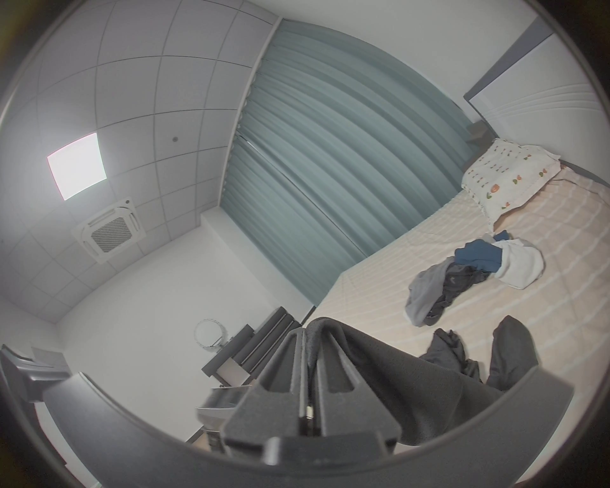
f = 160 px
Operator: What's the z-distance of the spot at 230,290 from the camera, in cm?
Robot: Approximately 292.0 centimeters.
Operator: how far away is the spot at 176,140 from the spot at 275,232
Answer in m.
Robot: Approximately 1.930 meters.
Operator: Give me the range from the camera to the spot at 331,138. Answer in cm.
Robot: Approximately 147.4 centimeters.
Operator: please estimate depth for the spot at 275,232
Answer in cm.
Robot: Approximately 265.2 centimeters.
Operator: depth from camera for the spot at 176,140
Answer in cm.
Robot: Approximately 146.2 centimeters.
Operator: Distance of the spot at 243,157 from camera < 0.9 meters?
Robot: Nope.
